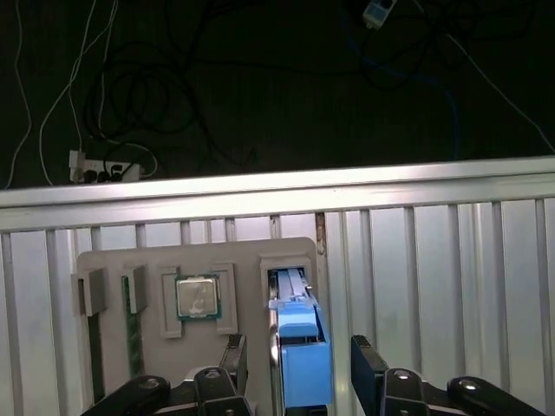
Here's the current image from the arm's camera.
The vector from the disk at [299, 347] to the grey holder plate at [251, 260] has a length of 15.5 cm.
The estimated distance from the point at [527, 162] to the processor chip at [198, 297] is 31.2 cm.
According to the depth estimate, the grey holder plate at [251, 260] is 29.6 cm from the camera.
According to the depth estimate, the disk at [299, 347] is 14.5 cm from the camera.
